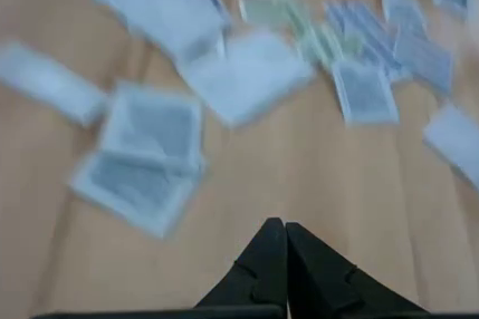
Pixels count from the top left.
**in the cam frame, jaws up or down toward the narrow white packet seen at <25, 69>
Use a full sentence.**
Aiming the end effector at the narrow white packet seen at <25, 69> requires, in the camera image, a move up.

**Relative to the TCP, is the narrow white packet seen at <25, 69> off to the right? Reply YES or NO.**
NO

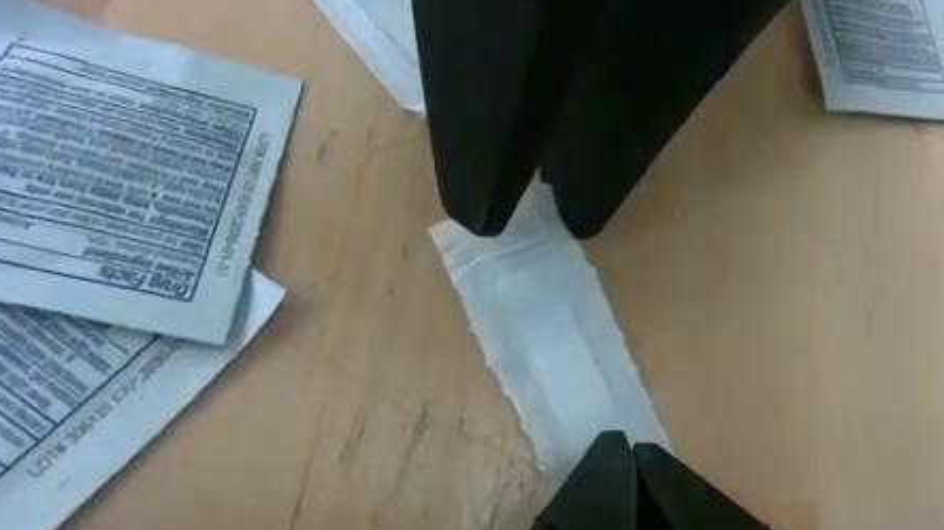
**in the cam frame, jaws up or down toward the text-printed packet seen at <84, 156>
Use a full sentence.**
Aiming the end effector at the text-printed packet seen at <84, 156> requires, in the camera image, a move up.

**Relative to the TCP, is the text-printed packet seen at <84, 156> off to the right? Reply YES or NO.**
NO

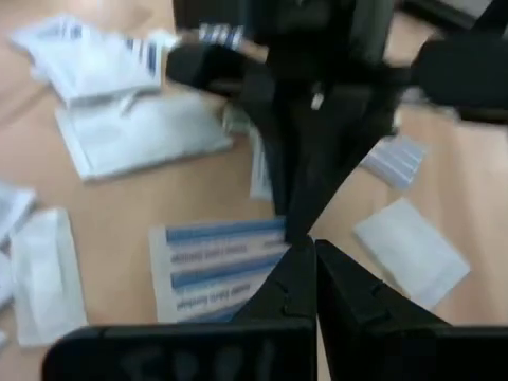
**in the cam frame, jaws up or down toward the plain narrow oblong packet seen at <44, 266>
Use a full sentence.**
Aiming the end effector at the plain narrow oblong packet seen at <44, 266> requires, in the camera image, a move down.

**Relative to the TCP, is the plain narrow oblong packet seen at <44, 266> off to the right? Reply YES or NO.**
NO

